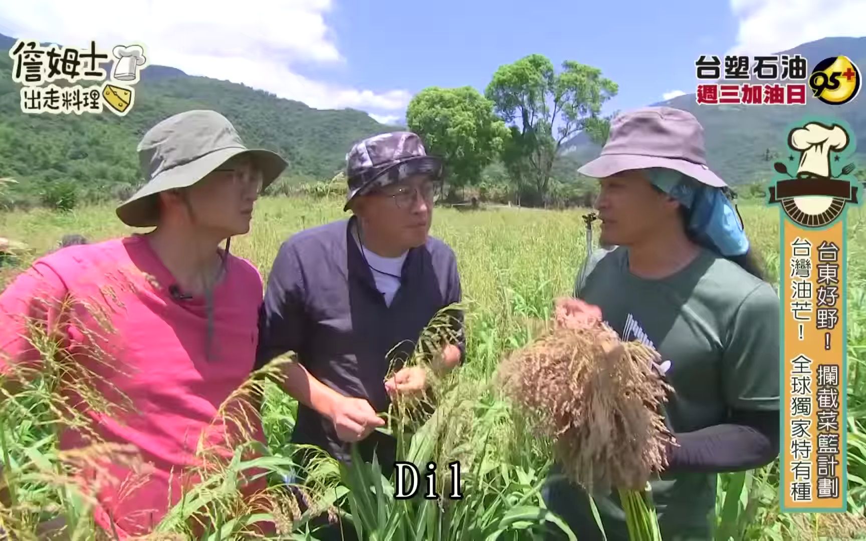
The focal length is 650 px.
Which one's nearer, the bundle of dried grain stalk near (592, 402) or the mauve bucket hat near (654, 145)? the bundle of dried grain stalk
From where this photo was taken, how far away is pixel (296, 306) (m)? 1.67 m
From where this photo was taken, how far away is the black arm sleeve near (728, 444) (m)? 1.36 m
From this vantage point, how far off is pixel (715, 325) (m)? 1.38 m
Where along the depth axis is pixel (690, 299), counting from the camera (m)? 1.41 m
Looking at this photo, what's the depth of pixel (104, 371) (m)? 1.35 m
